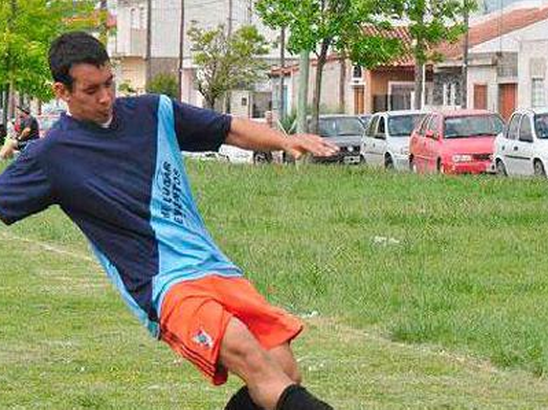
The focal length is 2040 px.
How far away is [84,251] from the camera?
716 inches

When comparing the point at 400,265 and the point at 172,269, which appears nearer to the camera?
the point at 172,269

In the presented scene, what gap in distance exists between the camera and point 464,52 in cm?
7801

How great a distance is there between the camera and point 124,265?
23.2ft

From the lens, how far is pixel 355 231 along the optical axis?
20.2 metres

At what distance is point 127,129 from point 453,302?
6697 mm

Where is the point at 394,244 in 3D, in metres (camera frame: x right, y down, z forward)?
(1.09, 0.36, 18.35)

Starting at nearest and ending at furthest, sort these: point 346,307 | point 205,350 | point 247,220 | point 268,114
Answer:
point 205,350 < point 346,307 < point 247,220 < point 268,114

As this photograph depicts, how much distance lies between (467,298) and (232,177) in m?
16.6

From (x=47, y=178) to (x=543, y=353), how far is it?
4.48m

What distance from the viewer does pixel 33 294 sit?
14708 mm

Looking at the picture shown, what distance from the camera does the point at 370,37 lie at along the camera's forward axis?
140 ft

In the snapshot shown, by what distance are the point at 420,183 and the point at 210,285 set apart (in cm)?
2121

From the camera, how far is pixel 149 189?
7.03 meters

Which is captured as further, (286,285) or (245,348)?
(286,285)

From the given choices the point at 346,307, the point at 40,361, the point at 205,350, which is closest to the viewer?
the point at 205,350

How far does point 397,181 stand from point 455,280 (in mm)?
13463

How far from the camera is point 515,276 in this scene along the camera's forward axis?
1564cm

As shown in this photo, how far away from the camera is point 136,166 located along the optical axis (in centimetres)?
704

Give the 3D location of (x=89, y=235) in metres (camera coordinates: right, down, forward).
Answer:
(-0.64, 0.11, 7.16)

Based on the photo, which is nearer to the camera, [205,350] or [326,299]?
[205,350]

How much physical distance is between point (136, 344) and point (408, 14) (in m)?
32.4

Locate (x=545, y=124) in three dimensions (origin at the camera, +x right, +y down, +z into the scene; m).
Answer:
(4.81, -1.44, 35.83)
